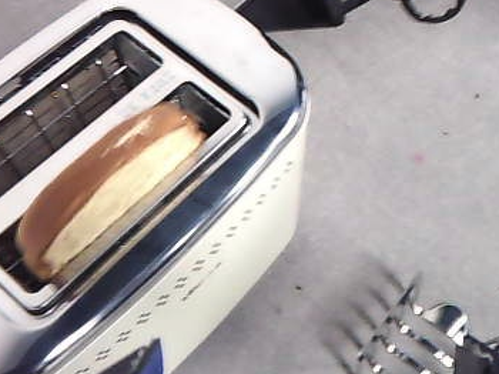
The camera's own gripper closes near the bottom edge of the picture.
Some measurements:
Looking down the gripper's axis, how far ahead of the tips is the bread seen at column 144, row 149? 17.5 centimeters.
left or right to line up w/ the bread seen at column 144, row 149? Left.
